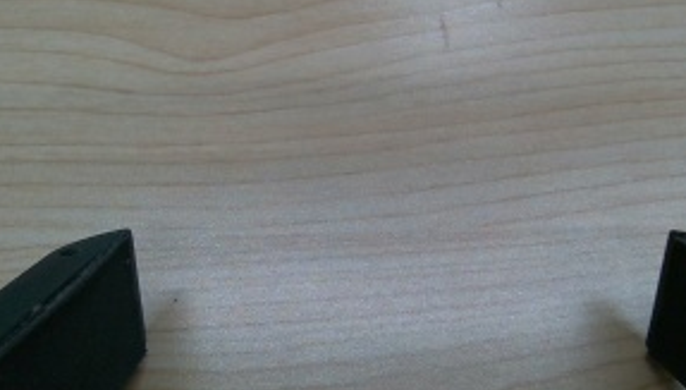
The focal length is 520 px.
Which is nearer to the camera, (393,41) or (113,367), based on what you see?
(113,367)

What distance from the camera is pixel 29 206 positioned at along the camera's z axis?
11.2 centimetres

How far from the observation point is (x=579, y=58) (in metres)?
0.13

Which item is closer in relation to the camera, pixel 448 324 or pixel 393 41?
pixel 448 324

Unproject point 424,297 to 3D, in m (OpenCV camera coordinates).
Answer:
(0.016, 0.021, 0.102)

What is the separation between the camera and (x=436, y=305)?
0.10 m

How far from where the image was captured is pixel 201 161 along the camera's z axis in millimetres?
118

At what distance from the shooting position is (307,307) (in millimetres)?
101

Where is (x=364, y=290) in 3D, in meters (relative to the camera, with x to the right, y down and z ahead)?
(0.004, 0.019, 0.103)

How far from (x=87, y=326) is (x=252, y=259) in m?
0.04

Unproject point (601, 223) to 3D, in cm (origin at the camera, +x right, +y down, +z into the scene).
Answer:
(5.5, 0.6, 11.0)

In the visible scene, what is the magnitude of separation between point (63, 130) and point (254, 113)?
0.147 ft

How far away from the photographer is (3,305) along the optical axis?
63mm

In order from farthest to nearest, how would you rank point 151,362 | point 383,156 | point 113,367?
point 383,156 > point 151,362 > point 113,367

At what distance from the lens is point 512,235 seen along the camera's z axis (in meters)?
0.11

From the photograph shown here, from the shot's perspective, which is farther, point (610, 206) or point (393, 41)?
point (393, 41)

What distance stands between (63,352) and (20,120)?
81mm

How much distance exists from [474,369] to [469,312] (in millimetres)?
11

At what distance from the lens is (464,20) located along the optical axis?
0.14m

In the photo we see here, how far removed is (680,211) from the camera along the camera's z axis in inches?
4.39

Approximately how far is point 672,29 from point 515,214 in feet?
0.24

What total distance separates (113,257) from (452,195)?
0.07m

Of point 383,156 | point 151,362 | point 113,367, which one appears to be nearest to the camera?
point 113,367
